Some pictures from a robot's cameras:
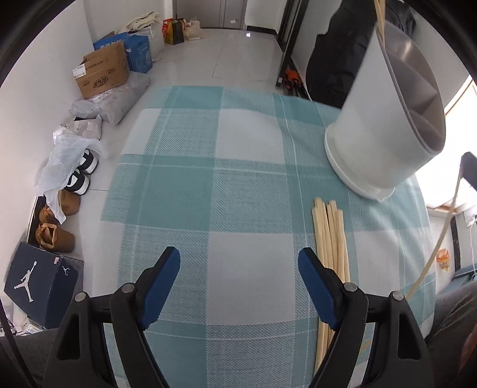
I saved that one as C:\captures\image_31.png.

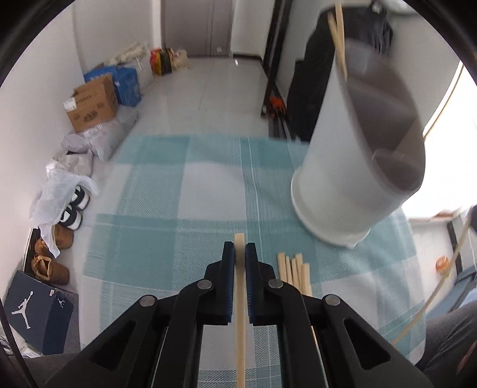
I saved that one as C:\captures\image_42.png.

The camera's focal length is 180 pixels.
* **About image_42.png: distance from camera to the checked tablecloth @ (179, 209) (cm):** 18.4
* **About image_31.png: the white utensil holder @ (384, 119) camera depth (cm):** 9.6
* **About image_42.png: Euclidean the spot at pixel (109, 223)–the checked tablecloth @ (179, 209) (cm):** 8.3
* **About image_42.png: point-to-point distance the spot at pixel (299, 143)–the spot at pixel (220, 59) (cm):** 214.6
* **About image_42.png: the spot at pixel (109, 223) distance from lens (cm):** 16.3
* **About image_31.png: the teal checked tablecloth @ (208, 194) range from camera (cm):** 15.6
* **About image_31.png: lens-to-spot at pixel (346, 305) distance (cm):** 6.1
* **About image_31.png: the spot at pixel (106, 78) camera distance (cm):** 55.9
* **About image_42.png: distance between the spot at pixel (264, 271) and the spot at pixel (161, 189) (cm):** 15.3
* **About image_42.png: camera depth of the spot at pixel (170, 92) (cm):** 111.3
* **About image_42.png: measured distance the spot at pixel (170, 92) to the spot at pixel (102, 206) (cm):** 130.0
